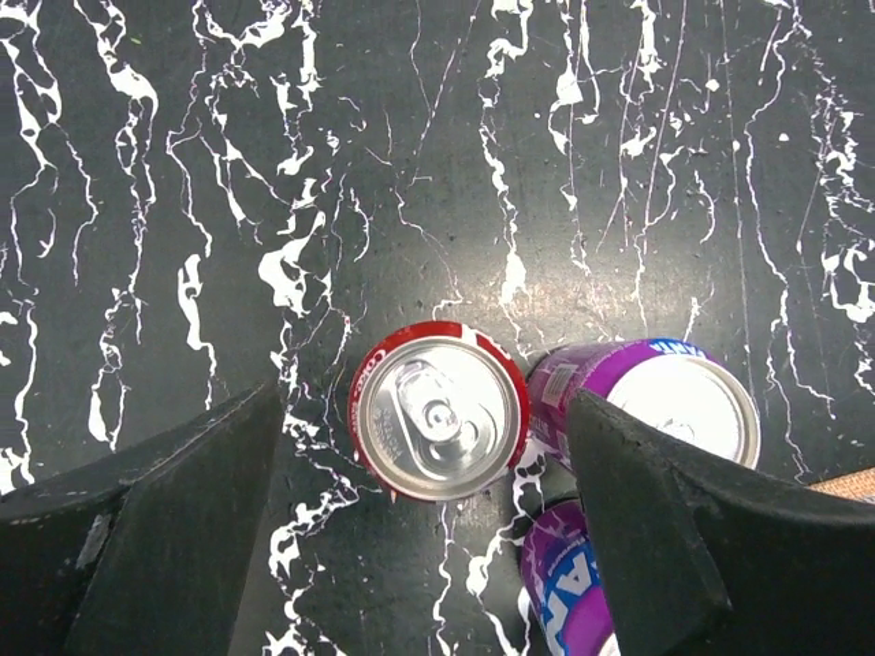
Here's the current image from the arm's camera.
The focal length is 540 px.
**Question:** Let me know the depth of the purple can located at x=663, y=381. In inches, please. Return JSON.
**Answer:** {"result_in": 6.9}

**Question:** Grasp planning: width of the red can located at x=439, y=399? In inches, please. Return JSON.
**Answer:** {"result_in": 2.4}

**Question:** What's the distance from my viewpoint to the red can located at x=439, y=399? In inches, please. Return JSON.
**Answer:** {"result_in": 6.9}

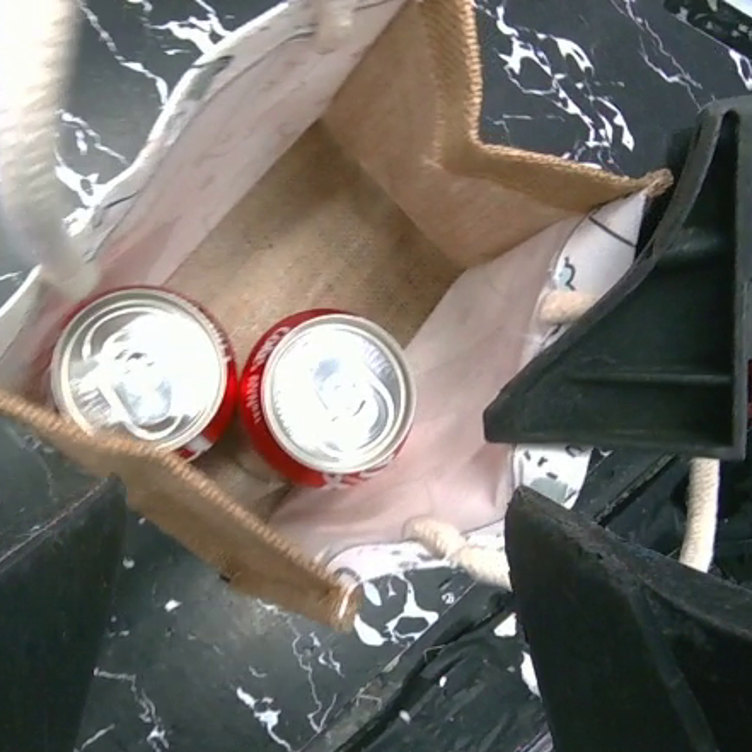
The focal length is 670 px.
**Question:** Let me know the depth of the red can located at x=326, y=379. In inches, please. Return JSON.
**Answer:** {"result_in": 8.9}

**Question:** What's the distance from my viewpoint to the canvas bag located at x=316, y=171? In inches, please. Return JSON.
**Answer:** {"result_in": 13.6}

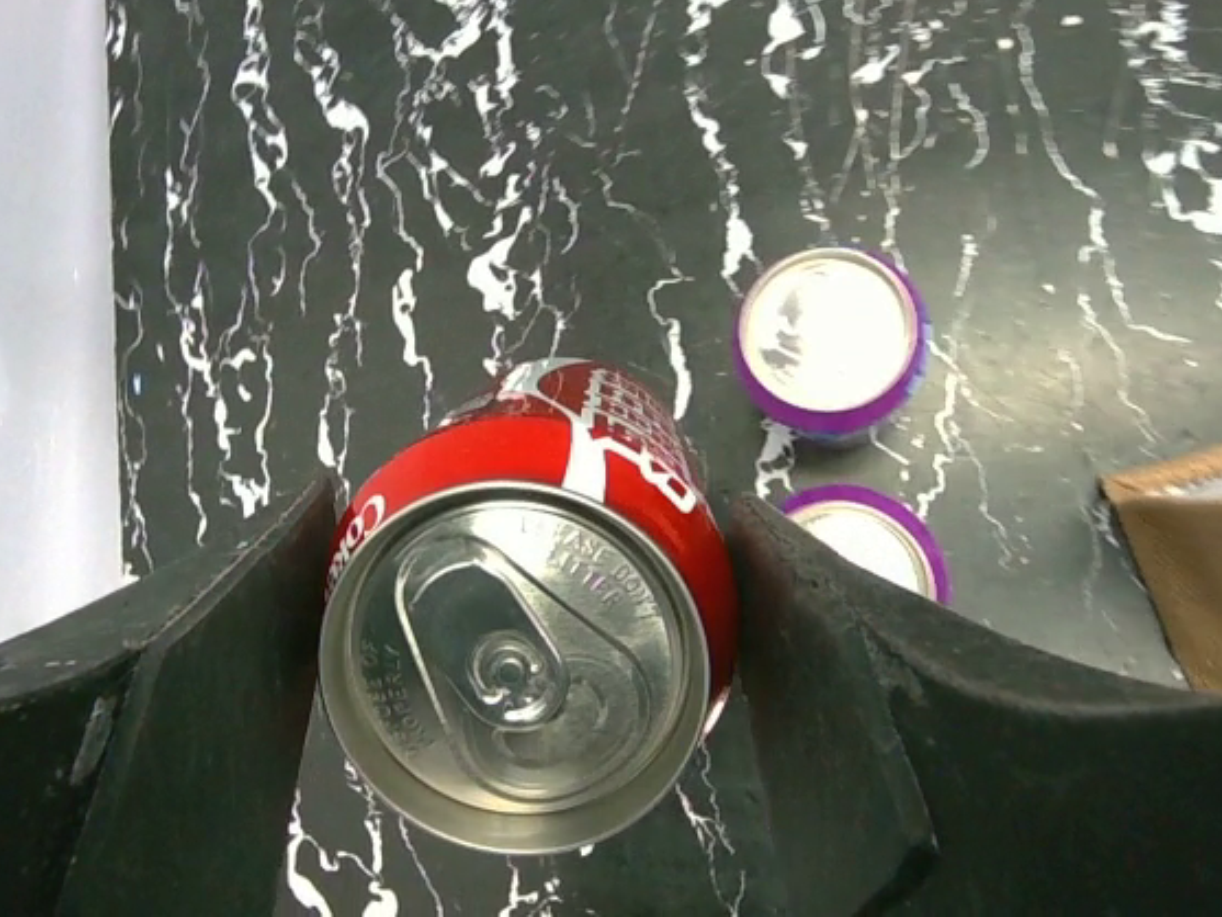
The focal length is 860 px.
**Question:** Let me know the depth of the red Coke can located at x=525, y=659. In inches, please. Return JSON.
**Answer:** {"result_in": 4.6}

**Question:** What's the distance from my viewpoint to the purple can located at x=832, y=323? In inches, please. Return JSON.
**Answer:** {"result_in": 10.9}

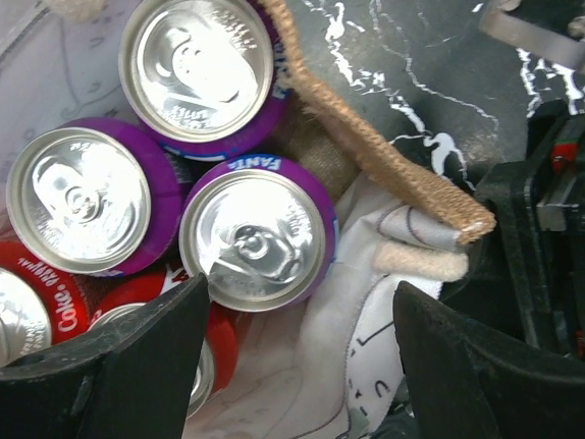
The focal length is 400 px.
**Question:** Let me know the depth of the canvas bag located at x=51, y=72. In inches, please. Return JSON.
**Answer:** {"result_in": 5.7}

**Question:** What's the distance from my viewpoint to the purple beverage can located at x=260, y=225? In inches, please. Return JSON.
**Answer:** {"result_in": 5.8}

